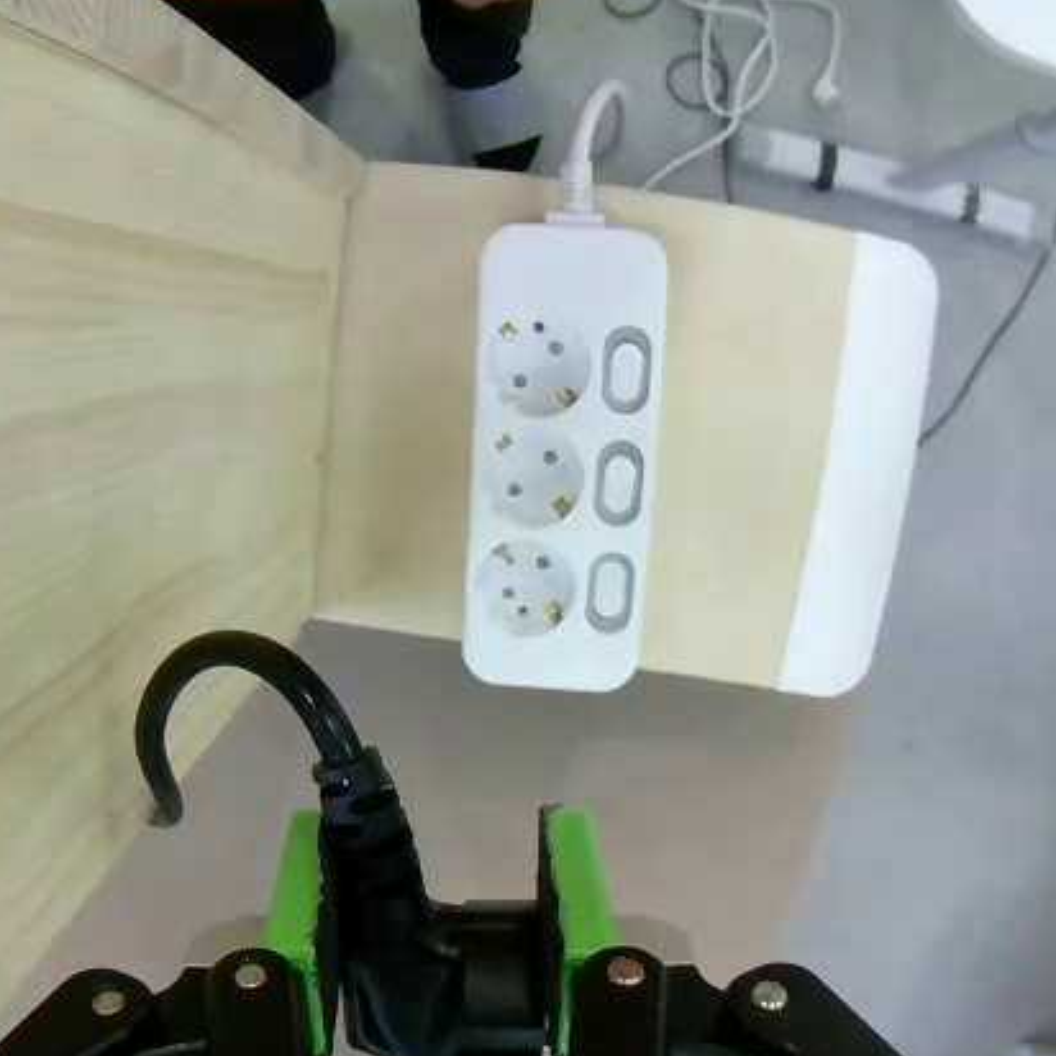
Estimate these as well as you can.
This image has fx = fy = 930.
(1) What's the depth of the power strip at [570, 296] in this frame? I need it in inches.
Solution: 12.6
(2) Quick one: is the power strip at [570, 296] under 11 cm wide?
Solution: yep
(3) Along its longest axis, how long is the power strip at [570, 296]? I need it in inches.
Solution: 7.0
